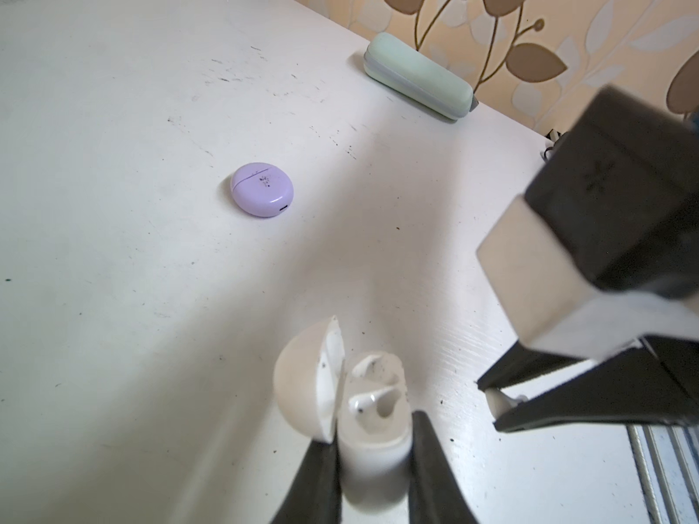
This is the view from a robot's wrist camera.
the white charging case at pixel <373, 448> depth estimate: 71 mm
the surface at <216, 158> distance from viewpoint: 280 mm
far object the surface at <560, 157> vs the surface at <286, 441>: the surface at <286, 441>
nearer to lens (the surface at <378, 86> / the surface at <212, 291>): the surface at <212, 291>
